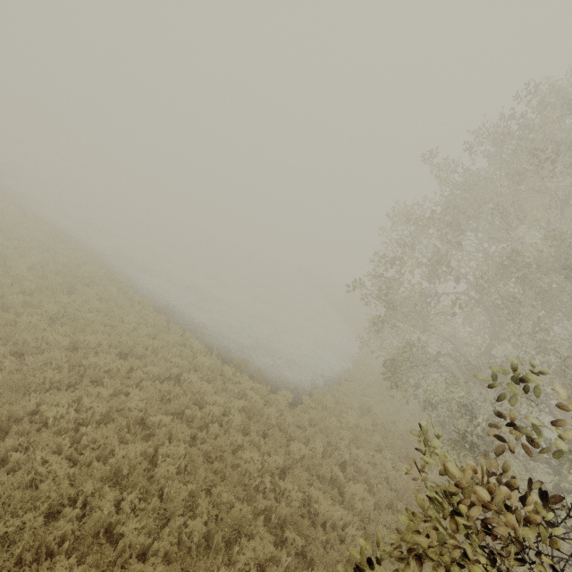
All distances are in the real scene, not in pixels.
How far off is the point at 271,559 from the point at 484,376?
6141 millimetres

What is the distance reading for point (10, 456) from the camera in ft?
17.2

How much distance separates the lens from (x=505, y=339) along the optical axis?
40.7 feet

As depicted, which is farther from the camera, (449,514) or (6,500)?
(6,500)

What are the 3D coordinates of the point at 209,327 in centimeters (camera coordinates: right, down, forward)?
(-393, 214, 1470)

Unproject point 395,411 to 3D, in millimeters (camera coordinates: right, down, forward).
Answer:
(5491, 6298, 14344)

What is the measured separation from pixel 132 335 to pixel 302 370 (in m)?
8.45

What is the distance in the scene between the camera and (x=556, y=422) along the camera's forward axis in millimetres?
1804

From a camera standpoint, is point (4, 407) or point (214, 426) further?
point (214, 426)

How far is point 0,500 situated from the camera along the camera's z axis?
171 inches

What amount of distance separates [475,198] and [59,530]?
16421 millimetres

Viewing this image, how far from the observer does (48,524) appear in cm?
423

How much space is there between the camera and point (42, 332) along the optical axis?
27.4 feet

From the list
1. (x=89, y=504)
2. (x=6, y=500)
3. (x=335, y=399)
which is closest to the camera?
(x=6, y=500)

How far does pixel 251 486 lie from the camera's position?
677 centimetres

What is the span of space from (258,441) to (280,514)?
7.27ft

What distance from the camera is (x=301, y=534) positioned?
594 centimetres

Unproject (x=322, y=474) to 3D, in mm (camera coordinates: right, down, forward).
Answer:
(1021, 5309, 8070)

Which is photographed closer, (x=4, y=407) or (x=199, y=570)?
(x=199, y=570)

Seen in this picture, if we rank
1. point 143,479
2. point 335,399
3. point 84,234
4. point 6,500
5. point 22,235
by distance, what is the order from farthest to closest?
point 84,234, point 22,235, point 335,399, point 143,479, point 6,500

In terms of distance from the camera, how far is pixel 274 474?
7.35 meters
